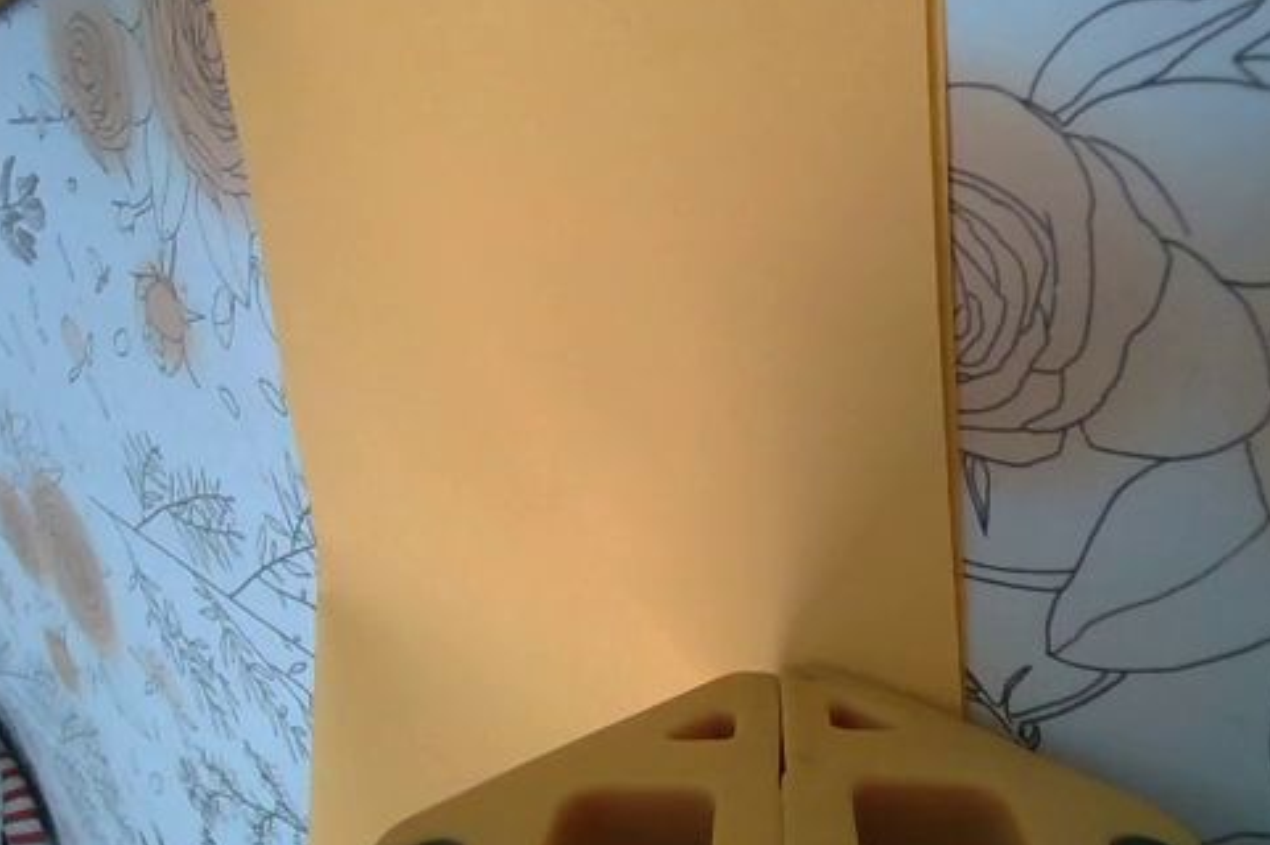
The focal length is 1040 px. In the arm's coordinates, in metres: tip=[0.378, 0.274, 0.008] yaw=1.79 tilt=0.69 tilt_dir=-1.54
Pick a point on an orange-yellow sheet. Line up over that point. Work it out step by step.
Orange-yellow sheet: at (595, 241)
Going straight down, the gripper lands at: (792, 719)
Gap right in the image ≈ -0.020 m
Gap up in the image ≈ 0.041 m
Image right, in the arm's axes = (cos(yaw), sin(yaw)) = (cos(1.79), sin(1.79)) = (-0.217, 0.976)
Image up, in the arm's axes = (-sin(yaw), cos(yaw)) = (-0.976, -0.217)
Move = gap right · image right + gap up · image up = -0.020 · (-0.217, 0.976) + 0.041 · (-0.976, -0.217) = (-0.036, -0.028) m
Target = tip + move = (0.378, 0.274) + (-0.036, -0.028) = (0.342, 0.246) m
Length of the move = √((-0.036)² + (-0.028)²) = 0.046 m
Lined up before the move (within 0.02 m)? 0.046 ≥ 0.02, so no
